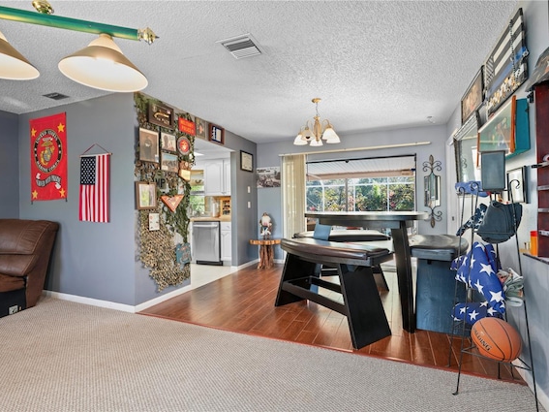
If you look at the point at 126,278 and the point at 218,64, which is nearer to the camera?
the point at 218,64

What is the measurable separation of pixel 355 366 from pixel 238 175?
3.87 m

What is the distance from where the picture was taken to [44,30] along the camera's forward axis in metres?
2.13

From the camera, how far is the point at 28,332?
2715mm

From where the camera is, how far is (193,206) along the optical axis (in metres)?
6.53

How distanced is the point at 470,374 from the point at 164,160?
357cm

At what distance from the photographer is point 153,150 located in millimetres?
3443

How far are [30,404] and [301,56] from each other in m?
3.03

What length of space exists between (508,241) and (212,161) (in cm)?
483

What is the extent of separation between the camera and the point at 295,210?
5551mm

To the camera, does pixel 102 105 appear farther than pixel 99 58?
Yes

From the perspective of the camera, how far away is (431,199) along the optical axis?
4.65 meters

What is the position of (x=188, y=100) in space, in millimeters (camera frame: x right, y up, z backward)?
(-1046, 1289, -3572)

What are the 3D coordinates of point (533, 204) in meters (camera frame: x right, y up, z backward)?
(1.53, 0.01, -1.65)

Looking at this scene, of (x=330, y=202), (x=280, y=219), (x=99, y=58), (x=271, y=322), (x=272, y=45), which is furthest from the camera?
(x=330, y=202)

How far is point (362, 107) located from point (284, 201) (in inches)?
94.3

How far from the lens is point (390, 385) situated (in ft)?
5.86

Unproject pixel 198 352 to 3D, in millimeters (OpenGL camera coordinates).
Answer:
(-580, -1131, -2259)

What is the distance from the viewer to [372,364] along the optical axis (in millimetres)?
2032

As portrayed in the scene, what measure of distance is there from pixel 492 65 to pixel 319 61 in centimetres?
142

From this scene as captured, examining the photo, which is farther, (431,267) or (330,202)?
(330,202)

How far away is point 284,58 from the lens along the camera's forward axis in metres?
2.53

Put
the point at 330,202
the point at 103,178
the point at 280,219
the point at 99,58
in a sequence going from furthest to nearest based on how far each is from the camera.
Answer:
the point at 330,202
the point at 280,219
the point at 103,178
the point at 99,58
